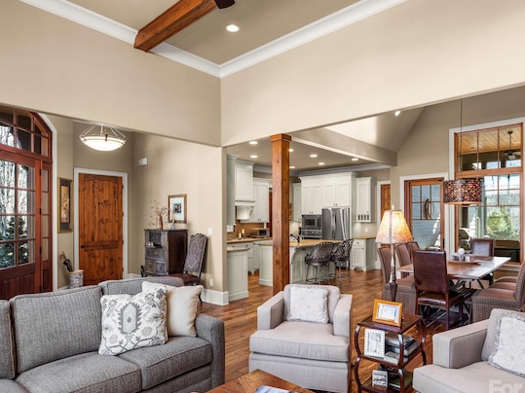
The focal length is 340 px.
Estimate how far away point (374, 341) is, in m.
2.438
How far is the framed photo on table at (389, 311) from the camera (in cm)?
245.9
